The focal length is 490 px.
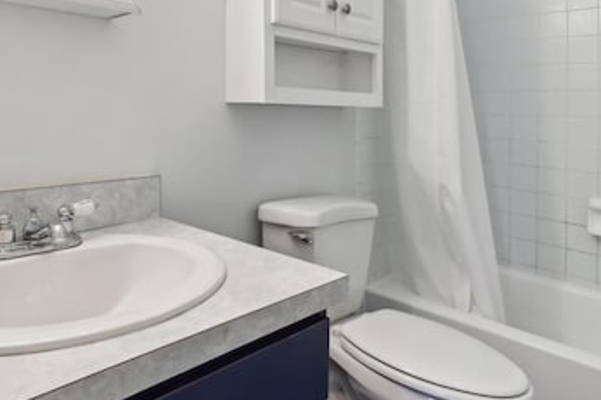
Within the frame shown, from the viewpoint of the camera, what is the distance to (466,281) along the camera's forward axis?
173 centimetres

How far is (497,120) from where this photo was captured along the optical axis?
220 centimetres

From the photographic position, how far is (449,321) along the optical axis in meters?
1.65

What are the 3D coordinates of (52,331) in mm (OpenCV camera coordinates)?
(-277, 145, 534)

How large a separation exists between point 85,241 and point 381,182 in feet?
4.27

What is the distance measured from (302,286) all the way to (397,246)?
1.25 meters

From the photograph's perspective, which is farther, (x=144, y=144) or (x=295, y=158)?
(x=295, y=158)

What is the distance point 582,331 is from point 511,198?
21.4 inches

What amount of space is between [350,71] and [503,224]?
1.05 meters

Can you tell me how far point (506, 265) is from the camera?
2255 mm

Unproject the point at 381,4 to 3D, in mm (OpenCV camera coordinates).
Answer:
(259, -637, 1543)

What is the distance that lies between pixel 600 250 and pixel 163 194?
170 cm

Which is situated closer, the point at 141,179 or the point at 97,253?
the point at 97,253

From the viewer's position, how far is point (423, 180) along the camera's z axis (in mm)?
1702

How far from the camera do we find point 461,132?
5.72ft

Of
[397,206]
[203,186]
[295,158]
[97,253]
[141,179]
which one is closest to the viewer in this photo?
[97,253]

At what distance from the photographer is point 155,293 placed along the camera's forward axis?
870 mm

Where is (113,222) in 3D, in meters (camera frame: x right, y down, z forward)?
(-0.42, 0.05, 1.05)

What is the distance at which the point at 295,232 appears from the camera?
1376 millimetres

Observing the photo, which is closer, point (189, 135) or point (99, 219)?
point (99, 219)

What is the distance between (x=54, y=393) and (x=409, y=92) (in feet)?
4.84

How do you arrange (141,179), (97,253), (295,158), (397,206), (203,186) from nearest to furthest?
(97,253) → (141,179) → (203,186) → (295,158) → (397,206)

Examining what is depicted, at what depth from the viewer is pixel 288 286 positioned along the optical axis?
2.47ft
